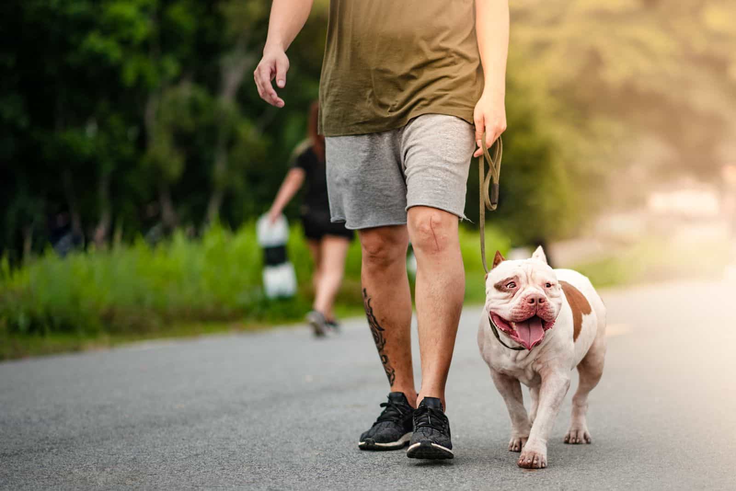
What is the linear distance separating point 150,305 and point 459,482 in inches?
536

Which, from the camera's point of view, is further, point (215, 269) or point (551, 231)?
point (551, 231)

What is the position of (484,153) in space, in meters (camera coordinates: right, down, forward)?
(0.43, -0.34, 7.75)

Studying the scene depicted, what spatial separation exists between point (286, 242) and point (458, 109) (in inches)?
561

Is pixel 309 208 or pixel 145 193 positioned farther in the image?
pixel 145 193

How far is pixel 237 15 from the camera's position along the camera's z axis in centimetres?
5612

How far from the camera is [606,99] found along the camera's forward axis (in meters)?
79.4

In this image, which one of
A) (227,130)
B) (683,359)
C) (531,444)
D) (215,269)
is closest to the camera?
(531,444)

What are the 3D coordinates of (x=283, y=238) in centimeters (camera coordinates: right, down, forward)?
(-87, -7, 2156)

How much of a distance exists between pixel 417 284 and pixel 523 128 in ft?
145

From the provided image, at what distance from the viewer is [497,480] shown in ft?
22.0

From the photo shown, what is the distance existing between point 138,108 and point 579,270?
1866cm

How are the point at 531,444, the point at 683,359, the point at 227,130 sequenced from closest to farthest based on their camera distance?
the point at 531,444
the point at 683,359
the point at 227,130

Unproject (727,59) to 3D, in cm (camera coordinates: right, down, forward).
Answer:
(1324, -686, 7769)

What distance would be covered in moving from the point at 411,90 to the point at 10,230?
3805 centimetres

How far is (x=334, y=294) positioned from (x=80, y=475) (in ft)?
36.3

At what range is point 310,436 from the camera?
8.52 metres

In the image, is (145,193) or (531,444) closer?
(531,444)

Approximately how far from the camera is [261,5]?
5753 cm

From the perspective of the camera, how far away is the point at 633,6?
242 ft

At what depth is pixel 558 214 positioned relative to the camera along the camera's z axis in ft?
173

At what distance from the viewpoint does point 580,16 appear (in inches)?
2867

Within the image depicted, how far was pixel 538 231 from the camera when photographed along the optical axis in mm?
51750
